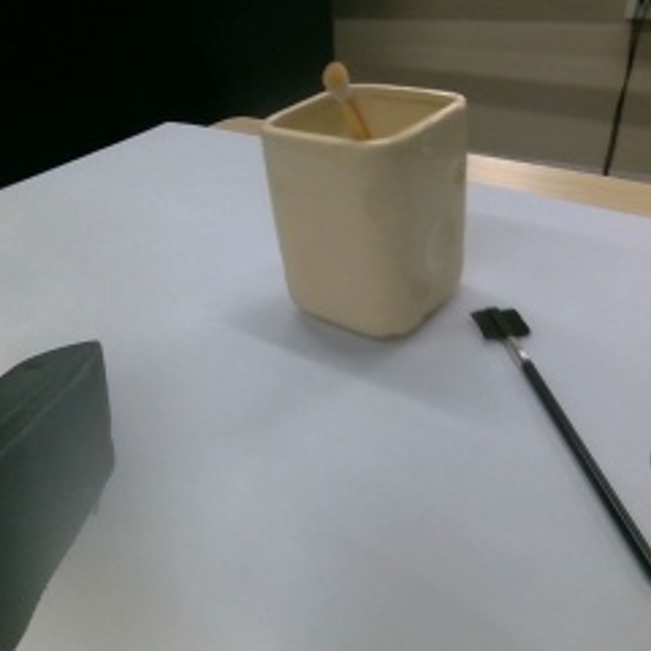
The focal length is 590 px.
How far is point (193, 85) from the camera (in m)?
1.21
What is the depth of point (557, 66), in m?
1.36
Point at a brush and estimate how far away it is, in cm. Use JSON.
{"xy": [500, 321], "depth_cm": 31.3}
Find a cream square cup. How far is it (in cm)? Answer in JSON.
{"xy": [367, 196], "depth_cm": 26.2}
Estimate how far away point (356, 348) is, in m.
0.32
